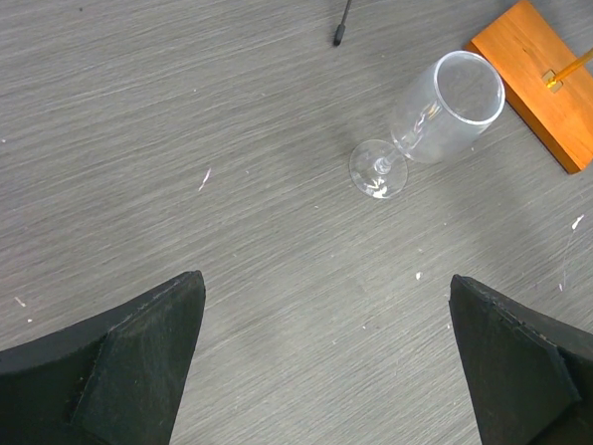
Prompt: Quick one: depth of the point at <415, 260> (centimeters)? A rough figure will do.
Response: 45 centimeters or so.

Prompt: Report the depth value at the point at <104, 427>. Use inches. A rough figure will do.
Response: The camera is 3 inches from the point at <104, 427>.

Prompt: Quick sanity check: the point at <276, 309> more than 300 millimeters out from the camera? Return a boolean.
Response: true

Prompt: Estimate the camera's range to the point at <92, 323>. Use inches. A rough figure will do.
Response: Roughly 4 inches.

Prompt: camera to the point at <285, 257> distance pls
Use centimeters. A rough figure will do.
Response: It's about 43 centimeters away.

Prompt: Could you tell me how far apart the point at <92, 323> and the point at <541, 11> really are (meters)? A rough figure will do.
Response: 0.68 meters or so.

